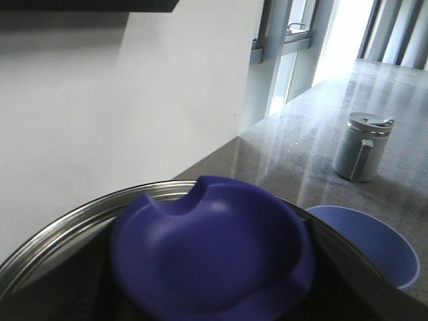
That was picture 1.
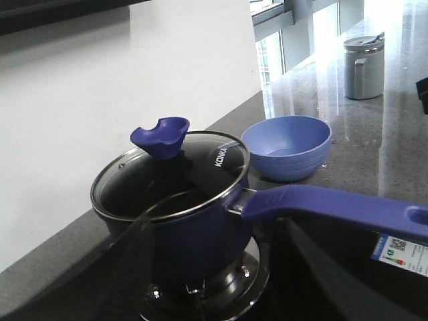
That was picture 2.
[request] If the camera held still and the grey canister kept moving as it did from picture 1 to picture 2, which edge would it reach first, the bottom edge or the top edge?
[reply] The top edge
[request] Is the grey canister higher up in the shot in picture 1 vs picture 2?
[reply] No
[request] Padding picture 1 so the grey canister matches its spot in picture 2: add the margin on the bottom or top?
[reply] Bottom
